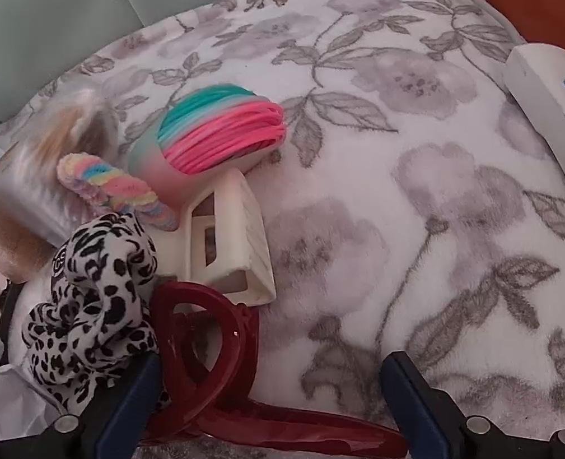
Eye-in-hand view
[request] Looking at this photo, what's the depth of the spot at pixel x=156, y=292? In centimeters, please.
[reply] Estimated at 10.6 centimeters.
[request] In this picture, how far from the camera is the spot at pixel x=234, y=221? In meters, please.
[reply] Looks like 0.123 meters.
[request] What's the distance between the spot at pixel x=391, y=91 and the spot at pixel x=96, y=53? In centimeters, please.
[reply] That's roughly 30.4 centimeters.
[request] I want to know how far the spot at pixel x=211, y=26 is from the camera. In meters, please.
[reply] Estimated at 0.263 meters.
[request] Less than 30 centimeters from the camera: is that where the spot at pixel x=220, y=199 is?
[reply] Yes
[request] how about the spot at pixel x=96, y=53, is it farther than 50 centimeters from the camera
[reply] No
